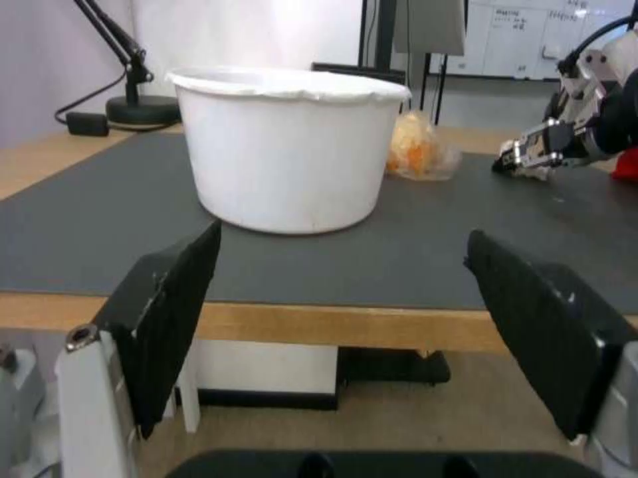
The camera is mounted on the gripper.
How far from the camera would you say point (111, 358) is?
Answer:
around 7.1 centimeters
How far from the camera would you say point (32, 261) is?
Answer:
around 21.8 centimeters
How far from the camera would you say point (473, 293) is?
Answer:
around 23.2 centimeters
